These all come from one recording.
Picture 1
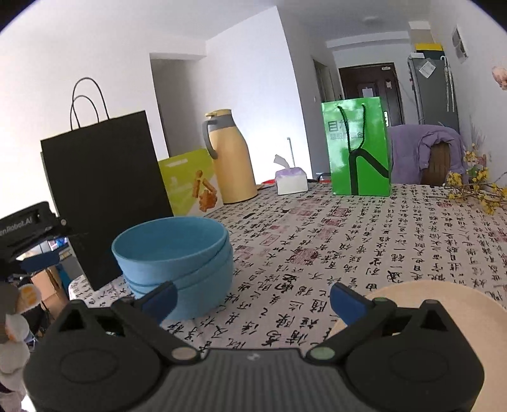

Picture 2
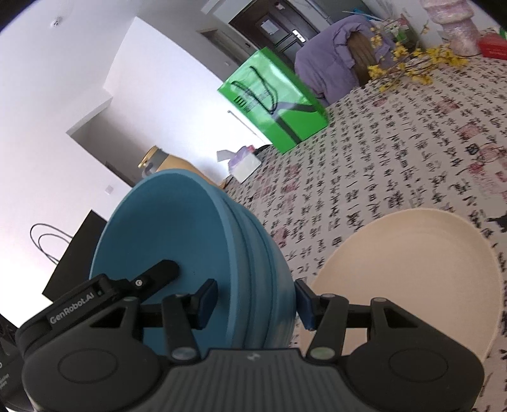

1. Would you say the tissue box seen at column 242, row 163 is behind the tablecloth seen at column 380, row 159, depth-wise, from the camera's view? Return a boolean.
True
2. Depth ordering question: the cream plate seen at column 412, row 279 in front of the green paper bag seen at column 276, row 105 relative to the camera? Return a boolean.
True
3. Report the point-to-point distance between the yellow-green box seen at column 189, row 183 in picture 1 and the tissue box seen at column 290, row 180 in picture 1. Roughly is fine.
0.32m
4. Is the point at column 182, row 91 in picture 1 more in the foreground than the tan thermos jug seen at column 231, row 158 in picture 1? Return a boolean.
False
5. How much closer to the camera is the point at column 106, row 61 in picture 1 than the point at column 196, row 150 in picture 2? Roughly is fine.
1.60m
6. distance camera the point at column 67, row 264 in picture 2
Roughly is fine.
0.43m
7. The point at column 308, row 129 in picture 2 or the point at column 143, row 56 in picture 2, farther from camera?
The point at column 143, row 56 in picture 2
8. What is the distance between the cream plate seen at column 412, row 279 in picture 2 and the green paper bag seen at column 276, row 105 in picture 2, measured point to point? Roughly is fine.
0.55m
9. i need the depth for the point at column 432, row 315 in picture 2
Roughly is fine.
0.17m
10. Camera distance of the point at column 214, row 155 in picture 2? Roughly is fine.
3.45m
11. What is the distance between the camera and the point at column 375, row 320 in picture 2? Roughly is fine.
0.07m
